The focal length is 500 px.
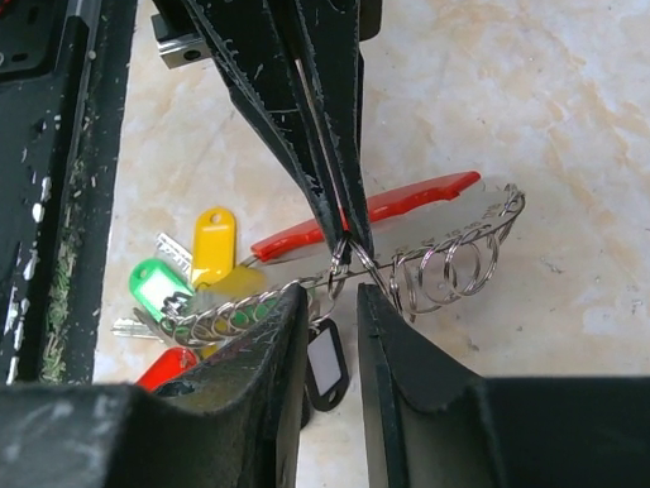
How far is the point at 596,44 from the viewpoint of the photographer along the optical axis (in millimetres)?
264

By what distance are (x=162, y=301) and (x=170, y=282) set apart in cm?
1.0

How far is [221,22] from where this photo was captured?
0.381ft

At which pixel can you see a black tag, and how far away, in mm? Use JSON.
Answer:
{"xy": [323, 367], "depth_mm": 224}

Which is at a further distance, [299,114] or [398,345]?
[299,114]

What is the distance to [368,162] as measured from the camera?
265 millimetres

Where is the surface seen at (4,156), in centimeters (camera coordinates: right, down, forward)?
(-19.5, -5.4, 30.6)

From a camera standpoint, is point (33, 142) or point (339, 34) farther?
point (33, 142)

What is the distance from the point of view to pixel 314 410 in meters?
0.228

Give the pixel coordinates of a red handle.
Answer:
(373, 218)

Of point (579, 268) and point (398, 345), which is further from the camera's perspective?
point (579, 268)

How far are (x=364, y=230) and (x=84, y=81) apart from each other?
0.277m

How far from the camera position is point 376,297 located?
14.0 centimetres

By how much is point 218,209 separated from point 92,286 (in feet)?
0.288

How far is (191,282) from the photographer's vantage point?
0.847 feet

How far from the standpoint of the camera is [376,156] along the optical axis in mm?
265

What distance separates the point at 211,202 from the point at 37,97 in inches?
5.78

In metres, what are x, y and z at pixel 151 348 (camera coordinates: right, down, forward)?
(-0.086, 0.052, 0.252)

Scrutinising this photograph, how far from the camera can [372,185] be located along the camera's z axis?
0.260 m
